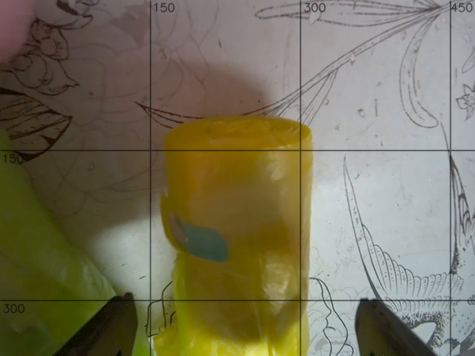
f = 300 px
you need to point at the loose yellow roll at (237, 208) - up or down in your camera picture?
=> up
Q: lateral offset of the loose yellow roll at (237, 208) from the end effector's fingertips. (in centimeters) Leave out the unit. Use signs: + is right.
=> -0.3
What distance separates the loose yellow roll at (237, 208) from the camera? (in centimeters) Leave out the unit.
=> 8.6
